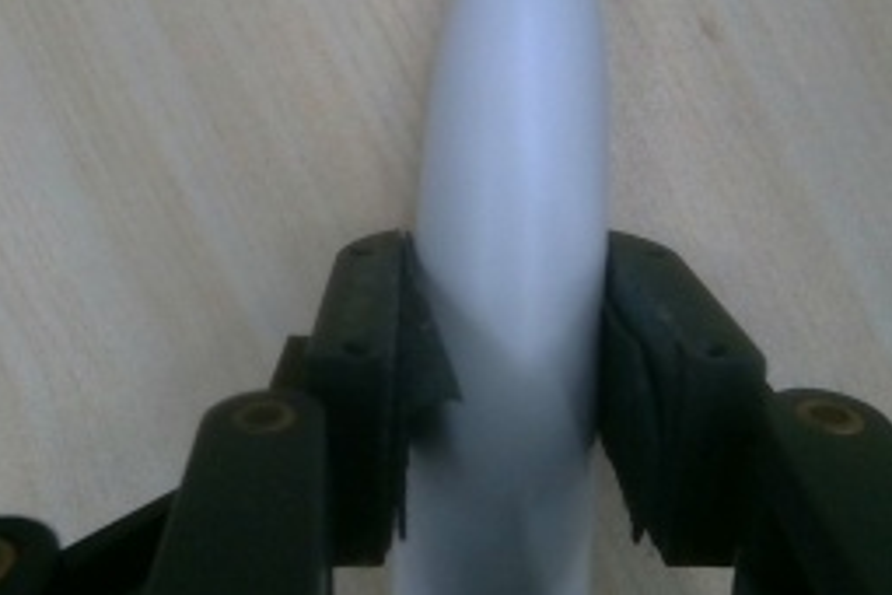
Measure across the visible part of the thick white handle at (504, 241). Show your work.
Actual span ≈ 2.2 cm
Edges: (415, 237), (604, 247)
Apparent span = √((604 - 415)² + (247 - 237)²) = 189 px
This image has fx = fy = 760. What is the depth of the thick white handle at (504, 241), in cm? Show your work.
Distance from the camera = focal length × actual span / apparent span = 760 × 2.2 / 189 = 8.8 cm
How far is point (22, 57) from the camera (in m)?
0.114
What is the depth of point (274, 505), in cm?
5.8
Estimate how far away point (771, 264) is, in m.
0.113
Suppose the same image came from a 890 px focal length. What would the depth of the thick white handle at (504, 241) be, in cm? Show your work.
Distance from the camera = focal length × actual span / apparent span = 890 × 2.2 / 189 = 10.4 cm
